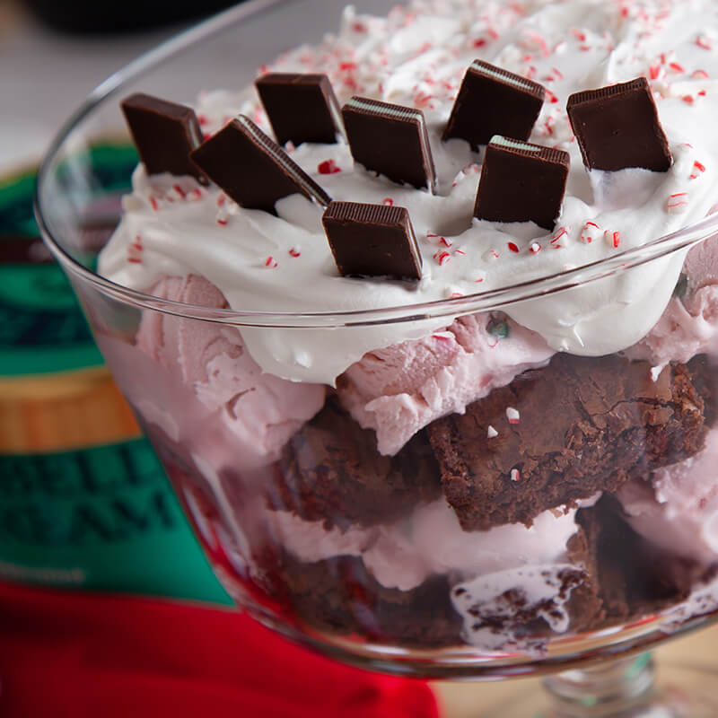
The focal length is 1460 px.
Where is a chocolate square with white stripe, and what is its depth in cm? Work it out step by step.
Pixel: (254, 167)
Endpoints: (204, 144), (326, 205)
Size in pixels = sqrt((326 - 204)**2 + (205 - 144)**2) = 136 px
True size ~ 3.3 cm
Depth = focal length * true size / size in pixels = 1460 * 3.3 / 136 = 35.4 cm
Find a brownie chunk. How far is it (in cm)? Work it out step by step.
Pixel: (564, 437)
Endpoints: (443, 475), (696, 394)
Size in pixels = sqrt((696 - 443)**2 + (475 - 394)**2) = 266 px
True size ~ 6.0 cm
Depth = focal length * true size / size in pixels = 1460 * 6.0 / 266 = 32.9 cm
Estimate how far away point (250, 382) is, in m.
0.340
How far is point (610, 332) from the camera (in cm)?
31.7
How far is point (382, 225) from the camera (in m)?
0.317
